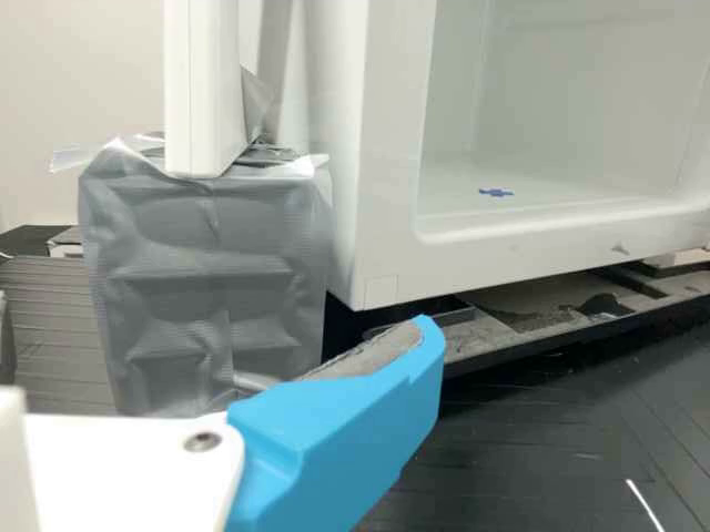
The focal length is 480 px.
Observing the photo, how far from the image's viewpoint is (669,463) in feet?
0.669

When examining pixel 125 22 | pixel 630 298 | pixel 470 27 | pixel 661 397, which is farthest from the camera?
pixel 125 22

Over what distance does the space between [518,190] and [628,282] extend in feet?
0.330

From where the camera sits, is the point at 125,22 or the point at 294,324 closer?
the point at 294,324

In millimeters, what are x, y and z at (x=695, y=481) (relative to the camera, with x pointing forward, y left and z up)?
(195, -134, -87)

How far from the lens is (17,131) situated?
80.0 cm

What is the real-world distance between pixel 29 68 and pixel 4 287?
602 millimetres

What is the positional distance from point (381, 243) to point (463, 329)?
71 millimetres

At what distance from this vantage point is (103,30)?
30.41 inches

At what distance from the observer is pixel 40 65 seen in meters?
0.775

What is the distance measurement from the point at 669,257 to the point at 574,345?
0.453 feet

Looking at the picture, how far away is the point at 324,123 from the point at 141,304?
0.116 metres

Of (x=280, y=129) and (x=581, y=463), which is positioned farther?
(x=280, y=129)

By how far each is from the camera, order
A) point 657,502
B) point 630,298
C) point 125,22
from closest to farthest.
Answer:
point 657,502
point 630,298
point 125,22

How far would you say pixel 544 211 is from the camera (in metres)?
0.312

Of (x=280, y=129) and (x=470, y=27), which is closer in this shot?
(x=280, y=129)

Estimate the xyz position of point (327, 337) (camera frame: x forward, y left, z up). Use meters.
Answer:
(0.284, 0.019, -0.042)

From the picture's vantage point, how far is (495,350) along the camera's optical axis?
9.07 inches

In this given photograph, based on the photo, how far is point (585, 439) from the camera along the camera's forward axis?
21.6cm

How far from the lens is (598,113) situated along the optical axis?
0.426 m

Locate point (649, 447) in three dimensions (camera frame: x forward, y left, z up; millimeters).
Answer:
(213, -126, -79)

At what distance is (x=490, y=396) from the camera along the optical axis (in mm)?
244

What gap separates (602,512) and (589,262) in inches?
6.79
